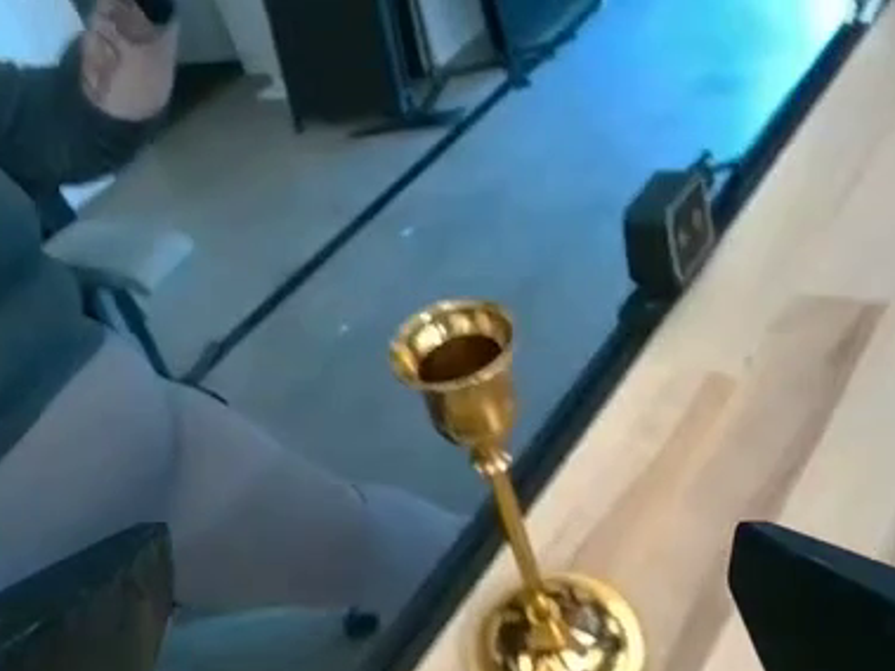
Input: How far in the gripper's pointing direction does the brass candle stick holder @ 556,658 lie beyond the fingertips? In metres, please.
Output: approx. 0.134 m
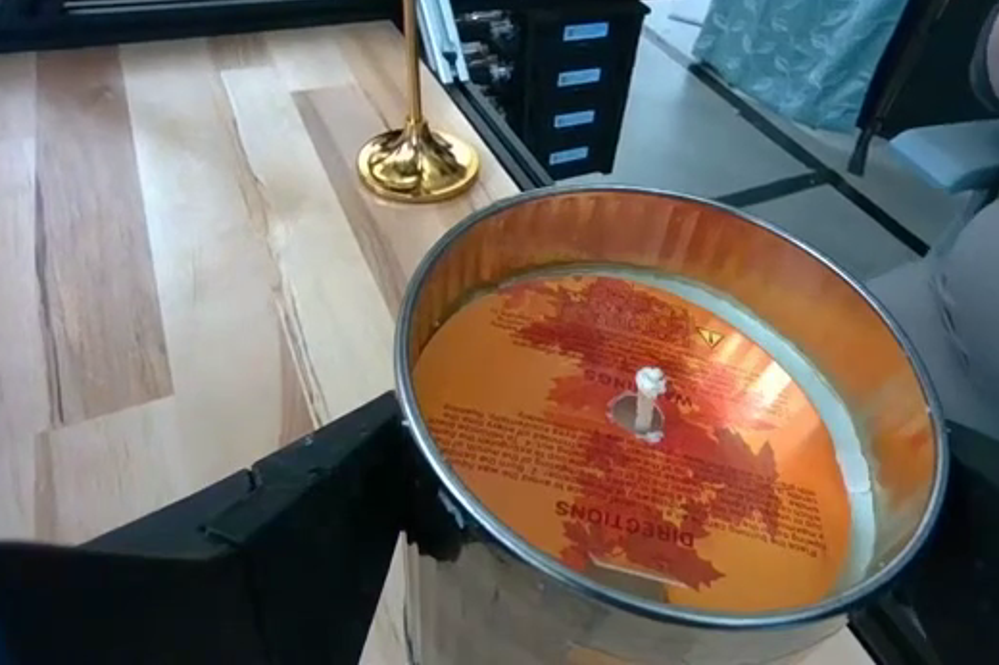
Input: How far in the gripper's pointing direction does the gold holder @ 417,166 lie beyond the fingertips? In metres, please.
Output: approx. 0.249 m
